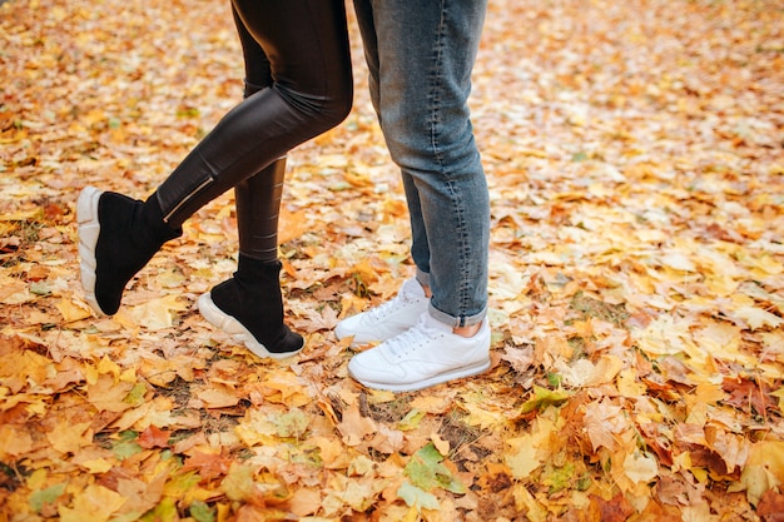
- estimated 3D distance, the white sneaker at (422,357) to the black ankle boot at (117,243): 0.61 metres
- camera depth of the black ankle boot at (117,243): 1.24 metres
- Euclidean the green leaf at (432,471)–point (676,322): 0.78 metres
